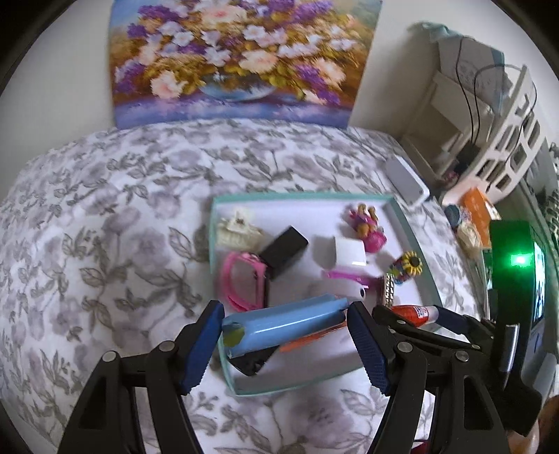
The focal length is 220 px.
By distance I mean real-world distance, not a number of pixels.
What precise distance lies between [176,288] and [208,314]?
16.0 centimetres

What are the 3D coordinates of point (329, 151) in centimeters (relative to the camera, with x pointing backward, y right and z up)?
(-39.2, 9.3, 18.8)

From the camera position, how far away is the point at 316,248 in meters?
0.28

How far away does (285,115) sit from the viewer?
43.7 cm

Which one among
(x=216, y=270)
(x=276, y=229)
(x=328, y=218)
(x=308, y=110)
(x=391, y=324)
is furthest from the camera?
(x=308, y=110)

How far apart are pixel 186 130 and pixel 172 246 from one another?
287 mm

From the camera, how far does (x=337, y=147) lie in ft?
1.39

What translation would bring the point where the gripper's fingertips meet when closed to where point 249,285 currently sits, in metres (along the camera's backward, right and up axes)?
(-0.112, -0.039, -0.011)

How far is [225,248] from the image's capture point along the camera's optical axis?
260mm

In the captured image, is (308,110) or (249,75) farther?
(308,110)

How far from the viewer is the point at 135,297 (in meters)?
0.21

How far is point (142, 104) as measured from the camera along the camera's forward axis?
1.097ft

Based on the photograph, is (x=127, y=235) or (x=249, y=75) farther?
(x=249, y=75)

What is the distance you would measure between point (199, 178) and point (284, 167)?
0.14m

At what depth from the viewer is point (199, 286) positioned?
0.23 m

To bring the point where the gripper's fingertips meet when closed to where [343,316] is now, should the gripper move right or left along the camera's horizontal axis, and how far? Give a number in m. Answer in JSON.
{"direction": "right", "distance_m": 0.033}

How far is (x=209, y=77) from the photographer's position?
33.4cm

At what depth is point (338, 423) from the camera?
174 mm

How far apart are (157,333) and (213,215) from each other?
0.508 feet

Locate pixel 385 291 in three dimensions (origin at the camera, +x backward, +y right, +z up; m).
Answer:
(-0.235, 0.124, -0.056)

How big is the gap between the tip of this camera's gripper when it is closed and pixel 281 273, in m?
0.12

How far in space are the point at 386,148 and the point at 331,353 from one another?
51.8 cm

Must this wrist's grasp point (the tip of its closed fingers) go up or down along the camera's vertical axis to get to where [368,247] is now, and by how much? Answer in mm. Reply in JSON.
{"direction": "up", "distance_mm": 32}

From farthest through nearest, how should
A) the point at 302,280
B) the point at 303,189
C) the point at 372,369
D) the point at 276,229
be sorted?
the point at 303,189, the point at 276,229, the point at 302,280, the point at 372,369

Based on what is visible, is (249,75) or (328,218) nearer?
(328,218)

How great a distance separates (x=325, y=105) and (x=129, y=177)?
0.44 metres

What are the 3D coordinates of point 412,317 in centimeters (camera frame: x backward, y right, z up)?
(-16.5, 12.0, -6.6)
